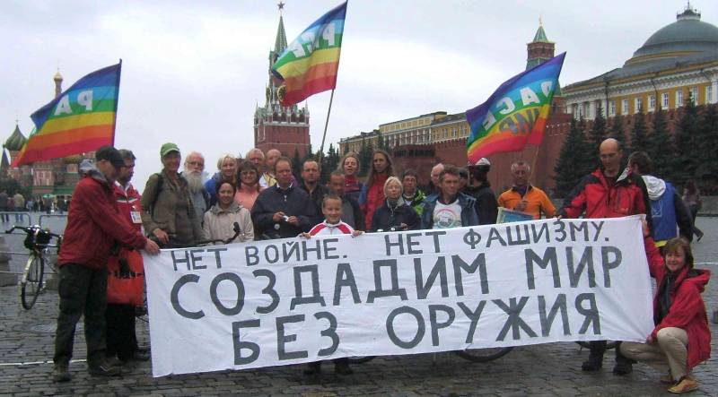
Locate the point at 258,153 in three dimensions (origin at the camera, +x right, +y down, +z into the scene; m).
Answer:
(-1.15, -0.52, 8.66)

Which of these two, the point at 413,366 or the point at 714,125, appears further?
the point at 714,125

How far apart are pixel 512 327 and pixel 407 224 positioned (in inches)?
54.3

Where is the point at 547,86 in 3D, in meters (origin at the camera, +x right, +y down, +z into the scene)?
(1.93, -1.15, 7.71)

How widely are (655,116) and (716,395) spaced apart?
50900mm

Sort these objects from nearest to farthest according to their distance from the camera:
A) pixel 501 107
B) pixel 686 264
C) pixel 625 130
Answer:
pixel 686 264, pixel 501 107, pixel 625 130

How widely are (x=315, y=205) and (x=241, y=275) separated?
1.20 meters

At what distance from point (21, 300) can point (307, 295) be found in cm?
528

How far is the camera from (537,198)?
7340 millimetres

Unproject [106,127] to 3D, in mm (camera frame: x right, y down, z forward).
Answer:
(-2740, -769, 8148)

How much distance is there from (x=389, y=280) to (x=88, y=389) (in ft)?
7.88

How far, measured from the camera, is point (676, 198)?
21.9ft

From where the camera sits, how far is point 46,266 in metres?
12.6

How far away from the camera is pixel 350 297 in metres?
5.88

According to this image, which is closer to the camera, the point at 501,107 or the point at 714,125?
the point at 501,107

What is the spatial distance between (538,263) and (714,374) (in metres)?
1.63

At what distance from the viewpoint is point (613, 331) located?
6020 millimetres

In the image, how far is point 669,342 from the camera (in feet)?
18.2

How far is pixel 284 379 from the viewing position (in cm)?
582

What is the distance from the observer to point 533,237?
6168mm

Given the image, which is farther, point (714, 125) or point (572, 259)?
point (714, 125)

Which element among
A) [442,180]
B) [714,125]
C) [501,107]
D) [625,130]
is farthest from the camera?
[625,130]

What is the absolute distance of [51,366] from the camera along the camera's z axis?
6270mm
